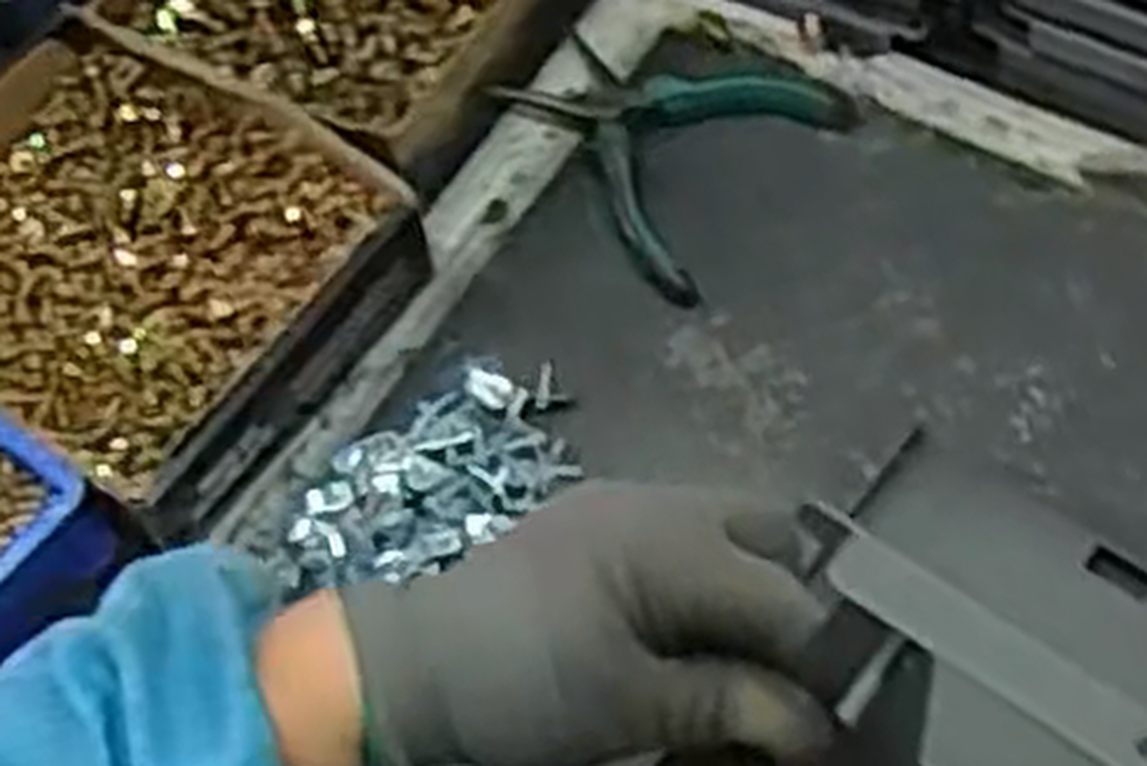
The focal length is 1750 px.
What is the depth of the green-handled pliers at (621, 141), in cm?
75.7
